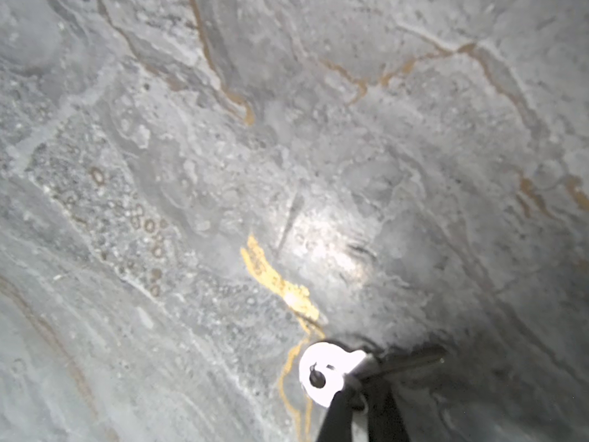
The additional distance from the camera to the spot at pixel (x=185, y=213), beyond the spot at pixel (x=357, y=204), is 0.023 m.
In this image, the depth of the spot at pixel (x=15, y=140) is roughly 0.131 m.
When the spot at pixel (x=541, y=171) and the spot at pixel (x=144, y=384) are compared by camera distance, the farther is the spot at pixel (x=144, y=384).
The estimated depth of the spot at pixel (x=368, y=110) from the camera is 0.080 m.
